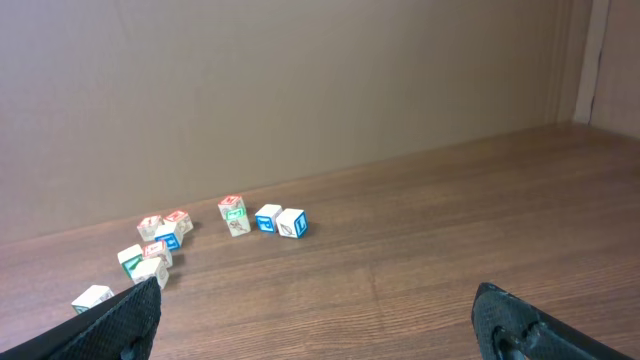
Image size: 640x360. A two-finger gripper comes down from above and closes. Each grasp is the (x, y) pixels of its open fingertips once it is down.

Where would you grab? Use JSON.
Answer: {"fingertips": [[227, 233], [247, 205]]}

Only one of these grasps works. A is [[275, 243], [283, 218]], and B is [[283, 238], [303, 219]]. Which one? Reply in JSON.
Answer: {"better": "B", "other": "slips"}

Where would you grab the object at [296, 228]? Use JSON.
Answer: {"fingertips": [[288, 241], [311, 219]]}

